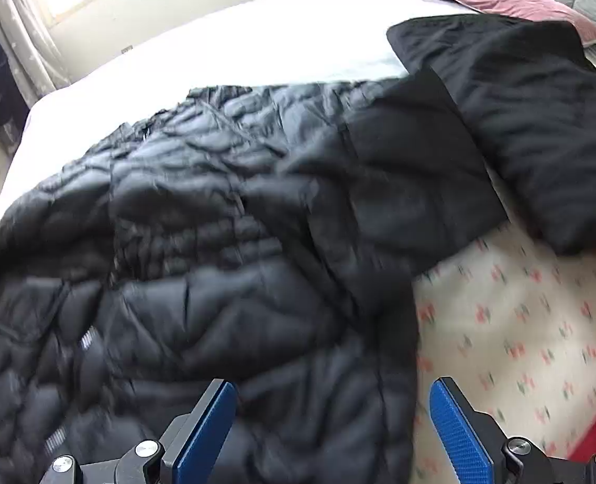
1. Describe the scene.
A black quilted garment is spread out over a pale fabric with a small red floral print, with a plain white surface behind it. An open gripper with blue pads reaches in from the bottom, and part of a curtain shows at the top left.
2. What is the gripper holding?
Nothing, it's open and empty.
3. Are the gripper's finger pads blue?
Yes, the inner pads on both fingers are blue.
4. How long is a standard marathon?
About 42.2 kilometres.
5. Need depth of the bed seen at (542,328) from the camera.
About 197 millimetres
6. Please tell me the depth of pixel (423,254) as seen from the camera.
About 216 millimetres
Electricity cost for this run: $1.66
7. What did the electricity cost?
The electricity for this run cost $1.66.
